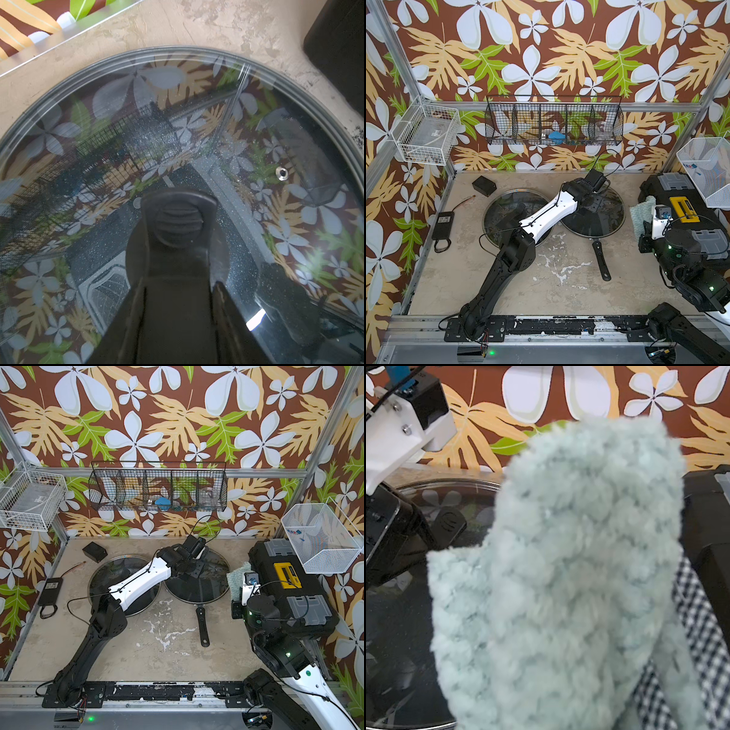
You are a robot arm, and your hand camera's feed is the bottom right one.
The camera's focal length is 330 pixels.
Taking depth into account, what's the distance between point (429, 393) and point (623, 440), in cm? 21.6 cm
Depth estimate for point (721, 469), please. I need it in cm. 37.7 cm
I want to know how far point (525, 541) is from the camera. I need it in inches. 2.7 in
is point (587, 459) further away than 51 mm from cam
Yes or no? yes
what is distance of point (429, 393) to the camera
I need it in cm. 24.2 cm
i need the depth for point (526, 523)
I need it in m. 0.068 m
